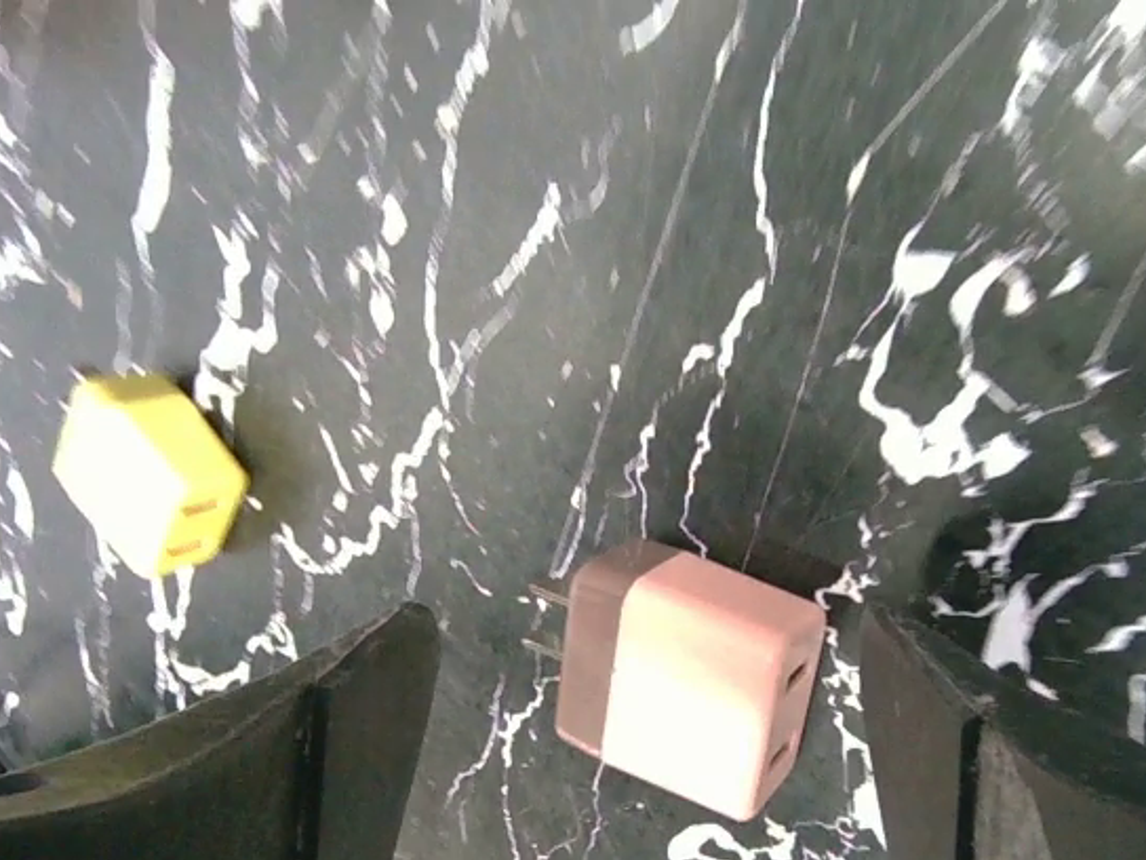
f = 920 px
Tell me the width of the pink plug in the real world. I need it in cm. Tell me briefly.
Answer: Roughly 4.8 cm.
